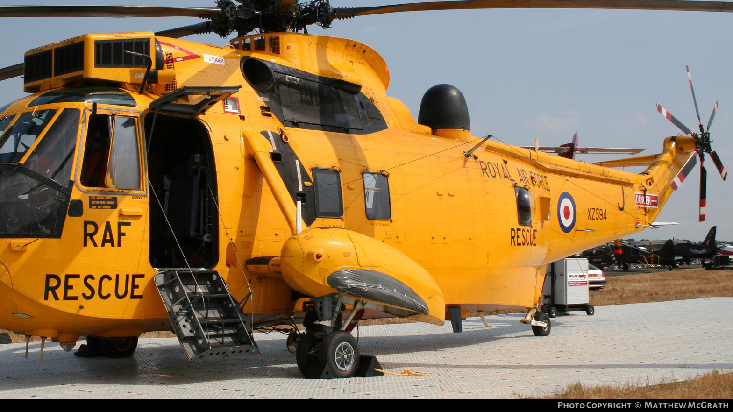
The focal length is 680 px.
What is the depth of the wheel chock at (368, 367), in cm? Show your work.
Edges: (354, 375), (383, 375)
True size ~ 35.7 cm
Size in the image = 383 - 354 = 29 px
Distance from the camera = focal length * true size / size in the image = 680 * 35.7 / 29 = 837.1 cm
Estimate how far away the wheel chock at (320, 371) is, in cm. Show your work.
Edges: (302, 373), (332, 373)
True size ~ 35.1 cm
Size in the image = 332 - 302 = 30 px
Distance from the camera = focal length * true size / size in the image = 680 * 35.1 / 30 = 795.6 cm
